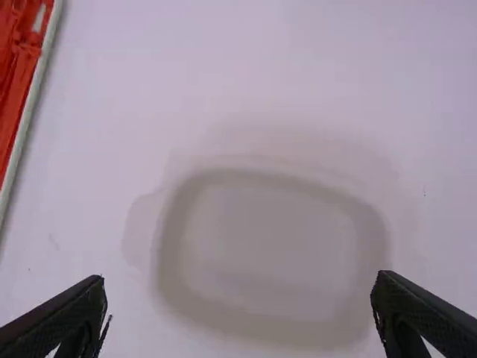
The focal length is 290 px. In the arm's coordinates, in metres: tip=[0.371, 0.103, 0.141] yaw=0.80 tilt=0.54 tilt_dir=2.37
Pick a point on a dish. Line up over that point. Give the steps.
Dish: pixel (261, 245)
Going straight down, the gripper lands at: (242, 237)
Error right in the image ≈ 0.017 m
Error up in the image ≈ -0.007 m
Image right, in the arm's axes = (cos(yaw), sin(yaw)) = (cos(0.80), sin(0.80)) = (0.697, 0.717)
Image up, in the arm's axes = (-sin(yaw), cos(yaw)) = (-0.717, 0.697)
Move = error right · image right + error up · image up = 0.017 · (0.697, 0.717) + (-0.007) · (-0.717, 0.697) = (0.017, 0.007) m
New position = tip + move = (0.371, 0.103) + (0.017, 0.007) = (0.388, 0.110) m
Distance to move = √(0.017² + 0.007²) = 0.018 m
Already lined up (within 0.02 m)? 0.018 < 0.02, so yes
